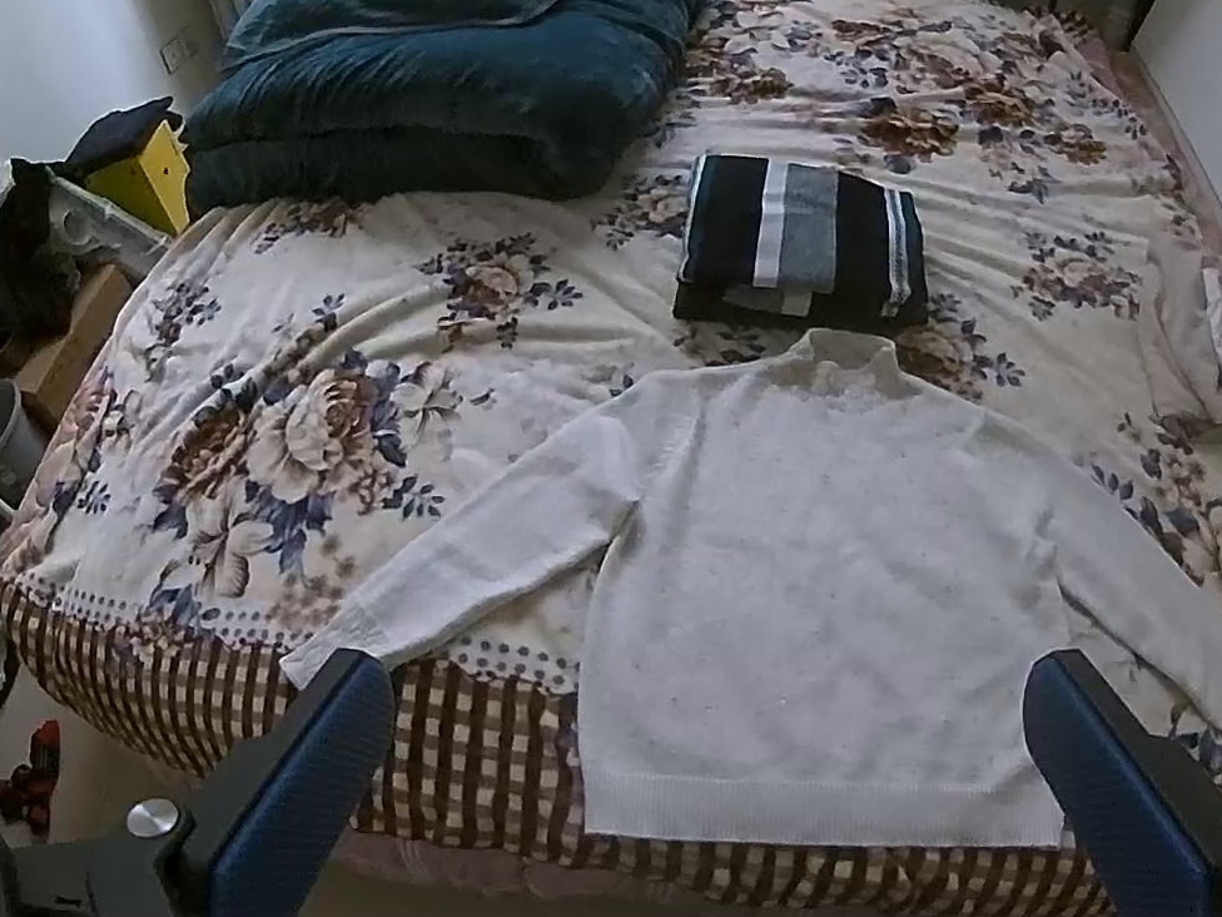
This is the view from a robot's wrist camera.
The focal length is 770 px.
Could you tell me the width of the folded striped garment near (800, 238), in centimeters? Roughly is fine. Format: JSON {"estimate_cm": 30}
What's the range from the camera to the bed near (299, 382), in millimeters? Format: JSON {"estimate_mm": 873}
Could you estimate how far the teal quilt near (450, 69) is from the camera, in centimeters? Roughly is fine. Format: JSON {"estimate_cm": 94}
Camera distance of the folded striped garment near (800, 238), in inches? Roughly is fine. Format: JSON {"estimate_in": 36}
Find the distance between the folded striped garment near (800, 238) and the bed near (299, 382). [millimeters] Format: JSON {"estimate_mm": 654}
